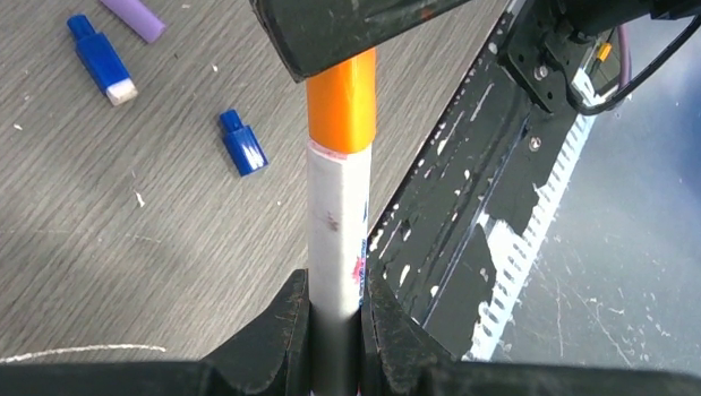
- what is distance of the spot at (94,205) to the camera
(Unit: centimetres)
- Approximately 21.8 centimetres
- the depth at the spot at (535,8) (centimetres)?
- Approximately 38.8 centimetres
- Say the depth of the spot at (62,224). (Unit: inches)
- Approximately 8.3 inches
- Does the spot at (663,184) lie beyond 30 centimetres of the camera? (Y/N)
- Y
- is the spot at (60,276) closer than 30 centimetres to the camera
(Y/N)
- Y
